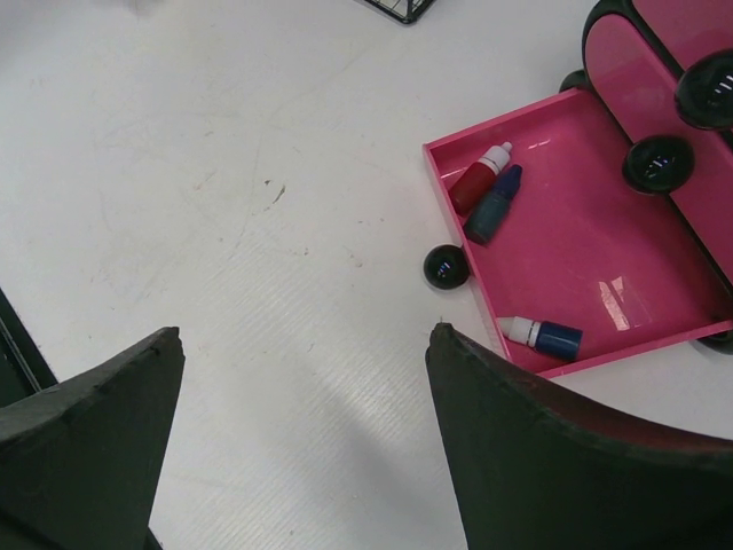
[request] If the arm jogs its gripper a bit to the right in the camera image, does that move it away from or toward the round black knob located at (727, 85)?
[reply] toward
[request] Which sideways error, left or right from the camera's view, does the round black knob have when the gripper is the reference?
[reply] right
